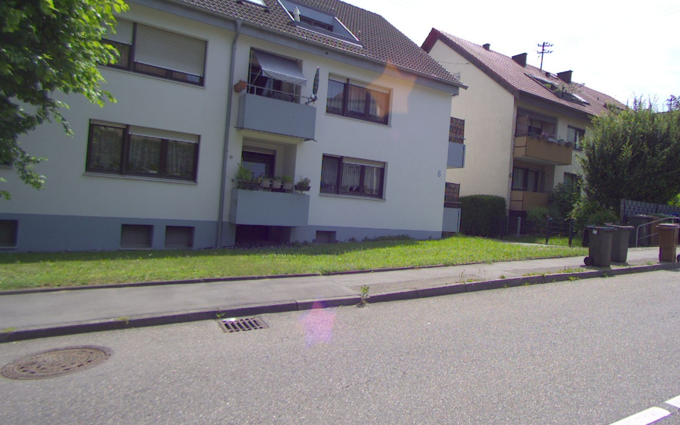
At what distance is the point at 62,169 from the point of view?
11.0 metres

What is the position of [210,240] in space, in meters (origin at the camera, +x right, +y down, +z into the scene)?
(-3.60, 0.74, 12.27)

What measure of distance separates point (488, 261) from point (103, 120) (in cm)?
1039

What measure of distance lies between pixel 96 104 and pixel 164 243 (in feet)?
12.6

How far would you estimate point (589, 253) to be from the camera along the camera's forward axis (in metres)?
9.47

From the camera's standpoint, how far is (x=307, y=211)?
46.7 feet

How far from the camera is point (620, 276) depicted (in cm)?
791

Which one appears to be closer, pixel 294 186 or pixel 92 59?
pixel 92 59

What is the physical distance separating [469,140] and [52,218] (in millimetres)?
19565

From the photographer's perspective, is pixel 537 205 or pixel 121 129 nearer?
pixel 121 129

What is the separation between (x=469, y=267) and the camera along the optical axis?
7.93m

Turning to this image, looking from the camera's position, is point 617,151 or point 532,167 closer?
point 617,151

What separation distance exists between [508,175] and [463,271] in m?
15.8

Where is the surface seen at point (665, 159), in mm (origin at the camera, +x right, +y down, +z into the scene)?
(13344, -2077, 16371)

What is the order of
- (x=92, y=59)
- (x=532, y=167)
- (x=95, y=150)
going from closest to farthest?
(x=92, y=59)
(x=95, y=150)
(x=532, y=167)

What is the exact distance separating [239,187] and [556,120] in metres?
19.1

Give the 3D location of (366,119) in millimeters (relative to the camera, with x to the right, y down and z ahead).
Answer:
(944, -3205, 15083)

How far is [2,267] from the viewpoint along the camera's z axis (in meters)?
6.08

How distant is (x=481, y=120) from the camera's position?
22774 mm

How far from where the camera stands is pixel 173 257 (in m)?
7.61

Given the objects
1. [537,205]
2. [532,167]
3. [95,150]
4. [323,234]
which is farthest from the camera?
[532,167]

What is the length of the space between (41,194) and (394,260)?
8.73 metres

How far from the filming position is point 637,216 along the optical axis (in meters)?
14.7
